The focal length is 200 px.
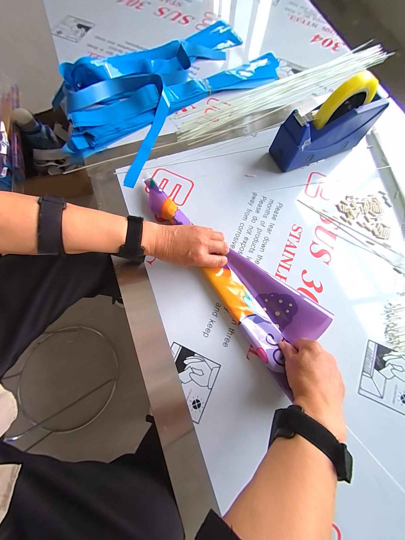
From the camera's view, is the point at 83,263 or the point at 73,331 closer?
the point at 83,263

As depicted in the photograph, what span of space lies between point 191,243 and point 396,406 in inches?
16.88

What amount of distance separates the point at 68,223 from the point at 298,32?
86.3 cm

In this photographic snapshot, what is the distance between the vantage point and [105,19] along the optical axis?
0.684m

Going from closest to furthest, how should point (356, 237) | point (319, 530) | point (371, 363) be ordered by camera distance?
point (319, 530) < point (371, 363) < point (356, 237)

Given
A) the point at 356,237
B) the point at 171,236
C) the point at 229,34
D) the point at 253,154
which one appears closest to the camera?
the point at 171,236

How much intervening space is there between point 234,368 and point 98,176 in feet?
1.571

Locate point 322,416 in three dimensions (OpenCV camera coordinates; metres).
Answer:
(0.123, 0.150, 0.203)

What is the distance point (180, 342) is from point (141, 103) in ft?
1.752

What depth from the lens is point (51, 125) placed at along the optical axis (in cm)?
94.5

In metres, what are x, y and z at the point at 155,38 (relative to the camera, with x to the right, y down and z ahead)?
(-0.157, -0.775, 0.661)

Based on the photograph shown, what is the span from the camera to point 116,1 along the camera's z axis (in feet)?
2.072

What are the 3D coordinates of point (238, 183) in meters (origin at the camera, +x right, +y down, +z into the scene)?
(0.079, -0.189, 0.432)

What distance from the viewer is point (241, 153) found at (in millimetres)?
457

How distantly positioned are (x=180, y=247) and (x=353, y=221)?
375mm

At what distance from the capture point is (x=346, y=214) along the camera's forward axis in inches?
16.42

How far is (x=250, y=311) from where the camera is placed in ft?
1.120

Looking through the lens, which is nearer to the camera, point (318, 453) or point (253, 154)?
point (318, 453)

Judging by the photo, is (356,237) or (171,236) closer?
(171,236)

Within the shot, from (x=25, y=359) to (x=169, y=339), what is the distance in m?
0.782

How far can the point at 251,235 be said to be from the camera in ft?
1.302

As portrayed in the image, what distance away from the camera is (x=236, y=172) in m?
0.437

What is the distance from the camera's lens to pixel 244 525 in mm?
145
